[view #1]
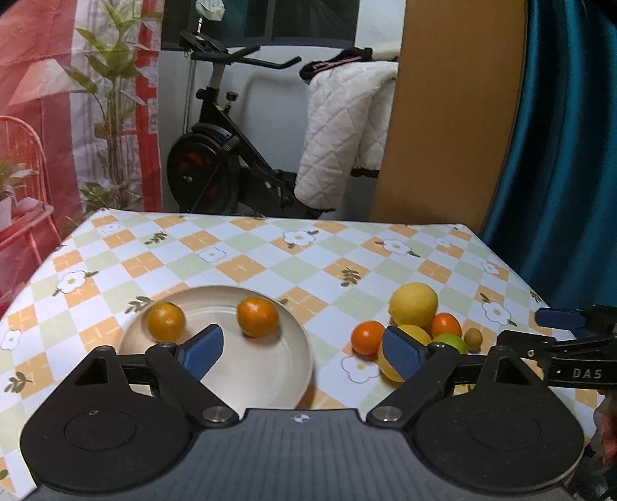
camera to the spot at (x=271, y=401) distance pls Approx. 24 centimetres.
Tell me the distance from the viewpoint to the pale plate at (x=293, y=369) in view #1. Approx. 27 centimetres.
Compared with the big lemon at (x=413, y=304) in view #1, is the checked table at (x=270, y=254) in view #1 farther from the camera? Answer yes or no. Yes.
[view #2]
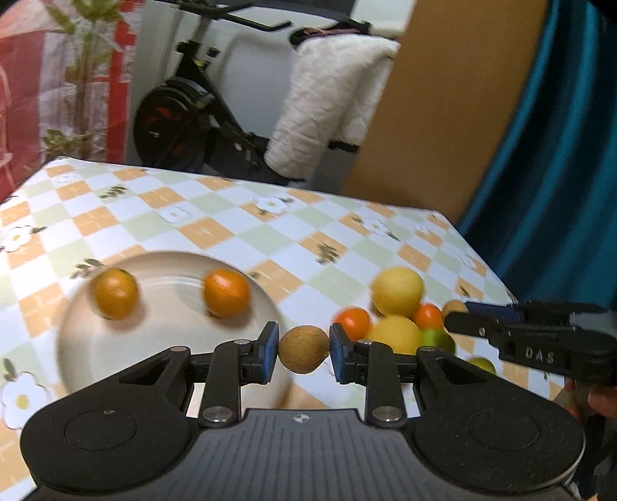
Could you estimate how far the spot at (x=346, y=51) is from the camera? Approx. 65 centimetres.
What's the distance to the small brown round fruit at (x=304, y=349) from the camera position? Approx. 13 centimetres.
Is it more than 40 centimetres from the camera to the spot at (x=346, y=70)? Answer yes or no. Yes.
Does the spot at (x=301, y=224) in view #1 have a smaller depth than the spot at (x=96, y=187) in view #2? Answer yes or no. No.
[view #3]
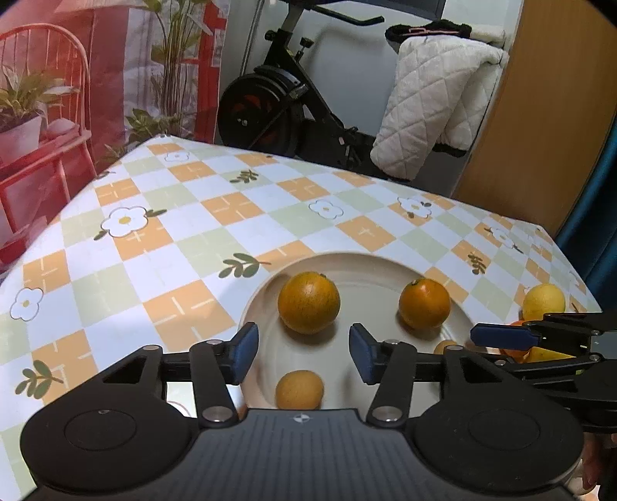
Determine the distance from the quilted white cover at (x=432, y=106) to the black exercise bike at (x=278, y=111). Approx. 64 centimetres.
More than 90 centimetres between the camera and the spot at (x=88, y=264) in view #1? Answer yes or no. No.
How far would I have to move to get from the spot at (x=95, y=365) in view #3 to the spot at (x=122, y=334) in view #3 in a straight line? Approx. 3 centimetres.
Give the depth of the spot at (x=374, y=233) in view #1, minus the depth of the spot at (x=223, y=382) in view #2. 48 centimetres.
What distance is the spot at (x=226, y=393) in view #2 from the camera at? Approx. 7 centimetres.
